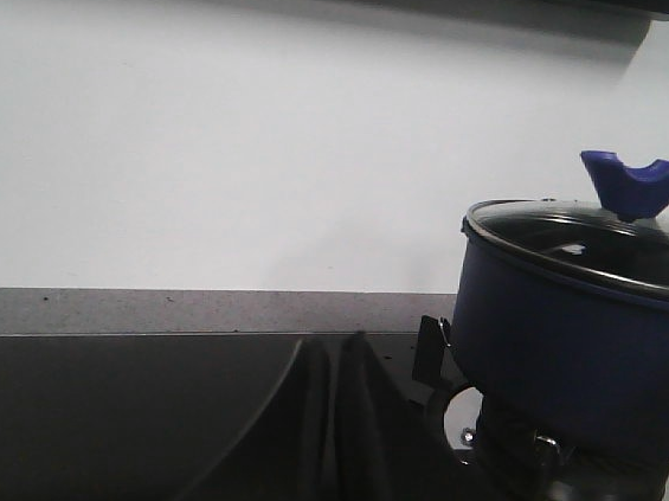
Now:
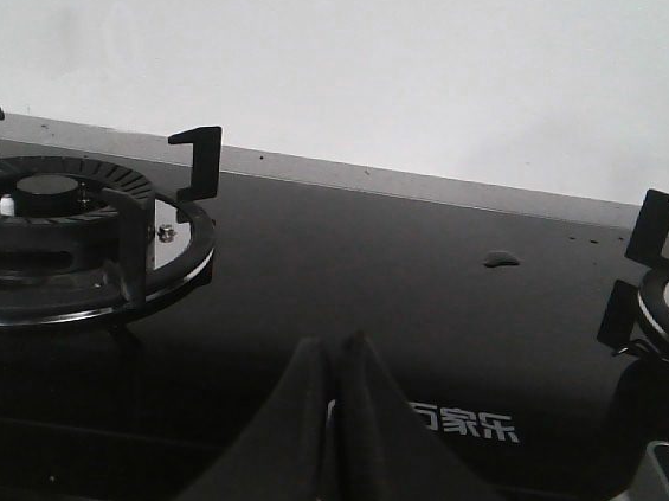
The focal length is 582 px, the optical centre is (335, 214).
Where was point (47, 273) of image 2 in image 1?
out of view
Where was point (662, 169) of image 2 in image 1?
[446, 258]
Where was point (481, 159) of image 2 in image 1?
[285, 268]
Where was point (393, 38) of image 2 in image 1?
[181, 163]
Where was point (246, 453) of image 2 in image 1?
on the gripper
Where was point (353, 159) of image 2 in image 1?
[153, 284]
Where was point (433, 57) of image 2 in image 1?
[225, 178]
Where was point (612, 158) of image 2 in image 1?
[404, 254]
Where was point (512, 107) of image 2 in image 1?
[307, 218]
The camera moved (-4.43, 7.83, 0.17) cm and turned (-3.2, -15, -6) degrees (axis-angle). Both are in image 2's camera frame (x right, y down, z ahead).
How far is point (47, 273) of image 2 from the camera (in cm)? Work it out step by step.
Same point in image 1: out of view, so can't triangulate
Estimated depth ~ 28.9 cm
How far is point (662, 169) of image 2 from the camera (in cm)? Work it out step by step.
Same point in image 1: (446, 258)
Lens distortion: small
Corrected for the turn = (446, 258) rotated by (3.2, 15, 6) degrees = (611, 249)
Parallax in y = 249 - 169 = 80 px
Pixels from centre = 249 - 214 = 35 px
Depth = (focal length * move down - pixels from centre * move ahead) / parallax = (582 * 7.83 - 35 * 0.17) / 80 = (4557.06 - 5.95) / 80 = 4551.11 / 80 = 56.9 cm
